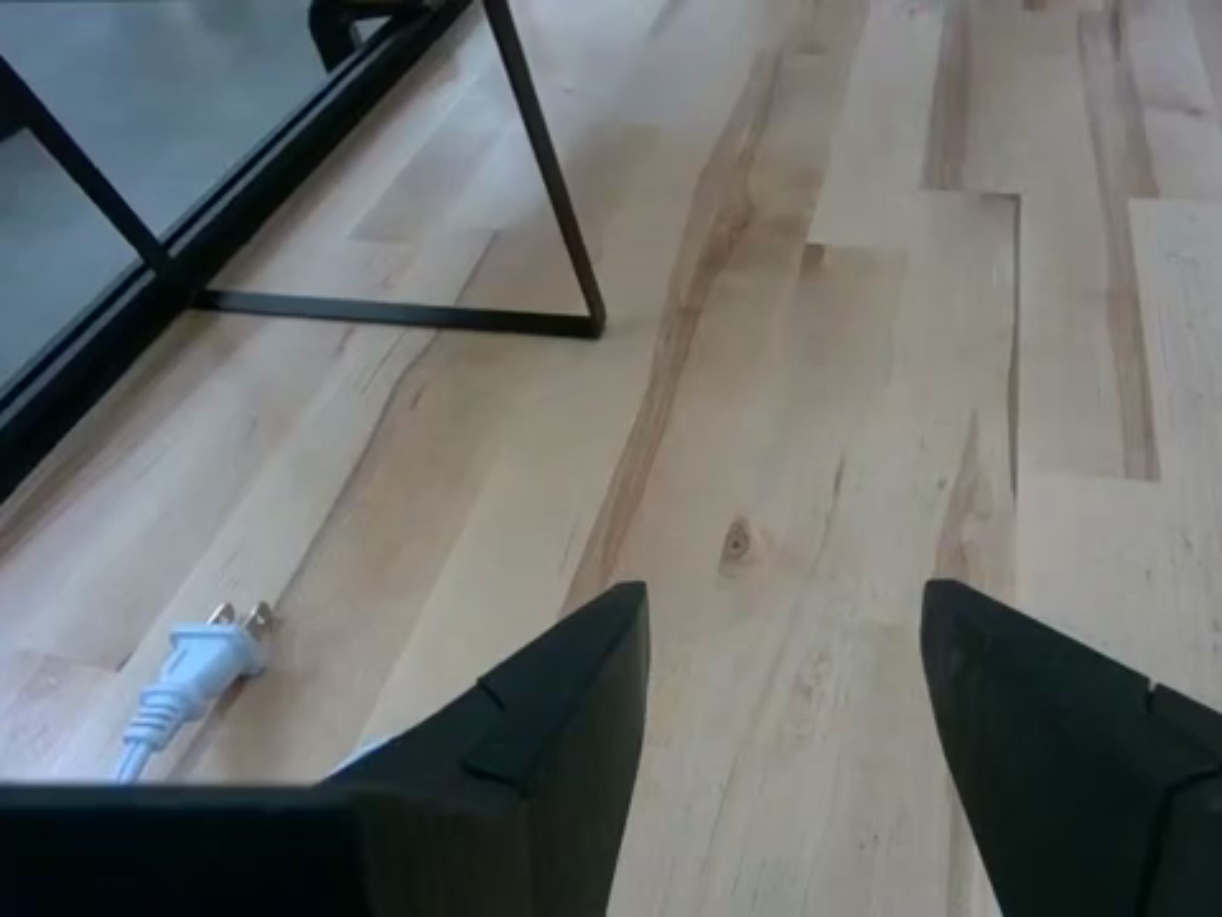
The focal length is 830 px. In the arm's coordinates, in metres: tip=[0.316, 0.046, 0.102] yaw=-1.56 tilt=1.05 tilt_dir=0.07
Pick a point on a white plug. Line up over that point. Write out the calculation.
White plug: pixel (217, 650)
Where the gripper would land: (811, 855)
Gap right in the picture ~ -0.164 m
Gap up in the picture ~ 0.054 m
Picture right, in the arm's axes = (cos(yaw), sin(yaw)) = (cos(-1.56), sin(-1.56)) = (0.011, -1.000)
Picture up, in the arm's axes = (-sin(yaw), cos(yaw)) = (1.000, 0.011)
Move = gap right * picture right + gap up * picture up = -0.164 * (0.011, -1.000) + 0.054 * (1.000, 0.011) = (0.052, 0.165) m
Target = tip + move = (0.316, 0.046) + (0.052, 0.165) = (0.368, 0.211) m
Length of the move = sqrt(0.052**2 + 0.165**2) = 0.173 m
Lined up before moving (within 0.02 m)? 0.173 >= 0.02, so no
